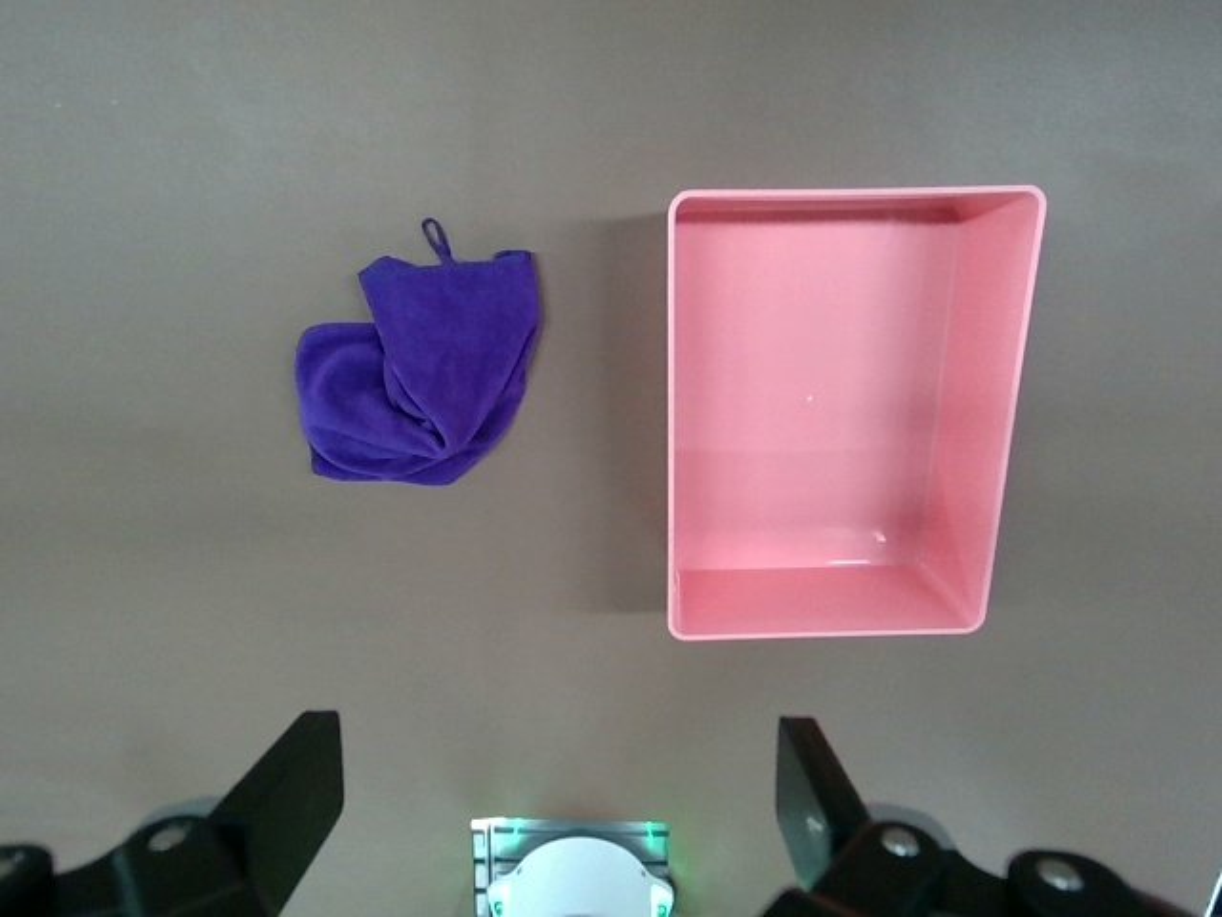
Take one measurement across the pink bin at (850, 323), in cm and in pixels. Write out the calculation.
Actual size: about 24.9 cm
Edge pixels: (671, 413), (1012, 413)
Apparent size = 1012 - 671 = 341 px
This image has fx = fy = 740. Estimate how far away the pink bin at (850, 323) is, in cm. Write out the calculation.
Distance = focal length * actual size / apparent size = 740 * 24.9 / 341 = 54.0 cm
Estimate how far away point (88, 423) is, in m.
0.608
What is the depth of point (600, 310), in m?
0.583
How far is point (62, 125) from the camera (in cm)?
53.9
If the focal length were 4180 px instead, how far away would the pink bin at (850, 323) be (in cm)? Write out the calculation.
Distance = focal length * actual size / apparent size = 4180 * 24.9 / 341 = 305.2 cm
